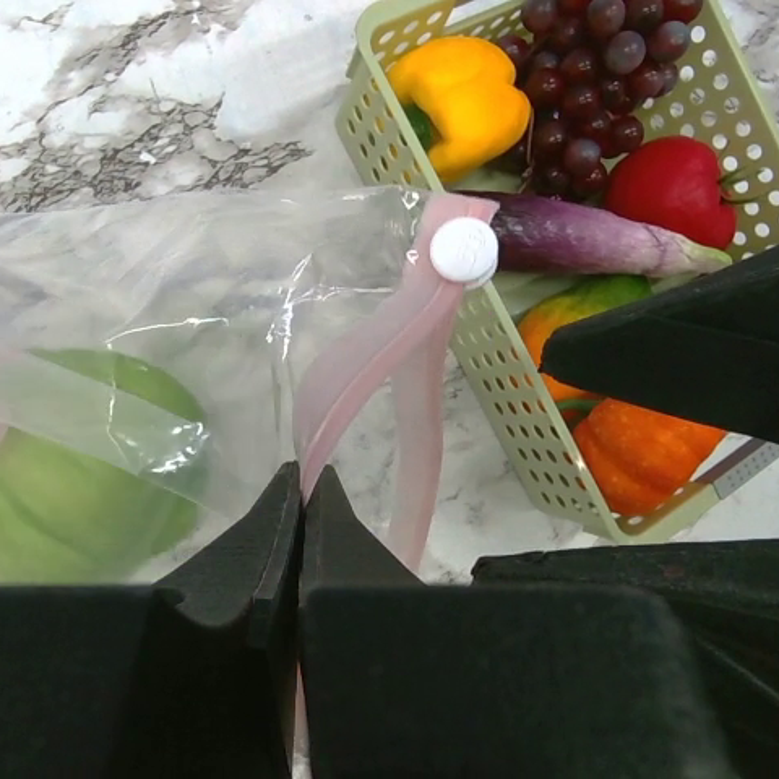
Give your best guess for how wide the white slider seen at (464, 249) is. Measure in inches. 0.6 in
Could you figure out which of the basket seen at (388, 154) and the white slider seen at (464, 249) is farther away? The basket is further.
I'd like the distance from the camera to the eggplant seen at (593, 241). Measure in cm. Approximately 34.2 cm.
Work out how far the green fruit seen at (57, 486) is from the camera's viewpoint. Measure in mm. It's roughly 316 mm from the lens.
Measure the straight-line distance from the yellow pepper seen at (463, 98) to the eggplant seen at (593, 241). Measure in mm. Somewhere around 103 mm.
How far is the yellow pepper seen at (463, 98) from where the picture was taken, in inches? Depth: 12.4 in.
